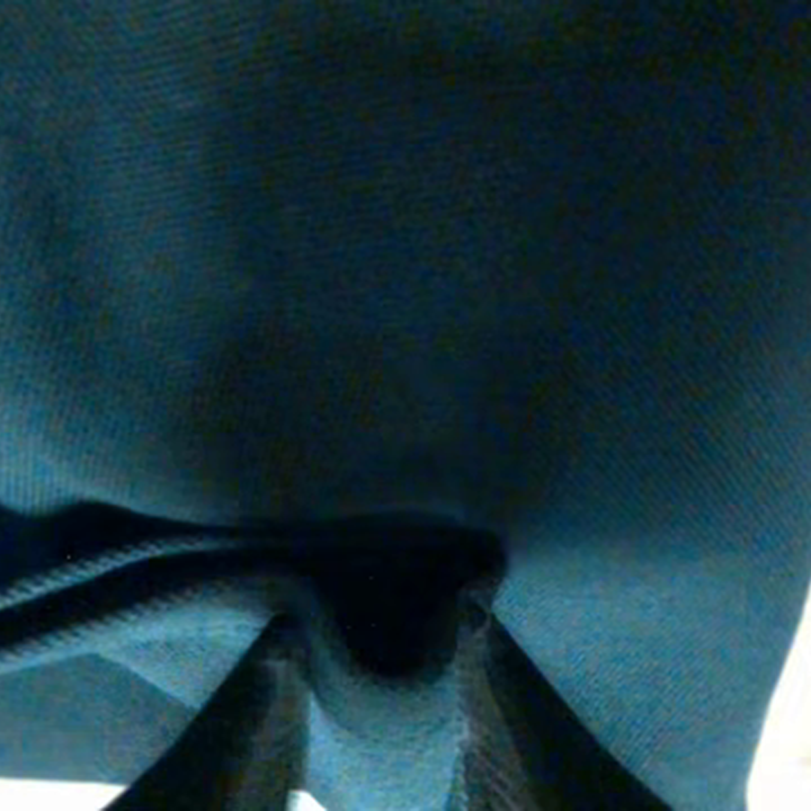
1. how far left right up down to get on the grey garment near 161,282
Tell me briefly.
Shift 3.0 cm left and 4.4 cm up.
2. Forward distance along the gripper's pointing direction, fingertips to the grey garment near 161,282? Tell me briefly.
Approximately 2.9 cm.
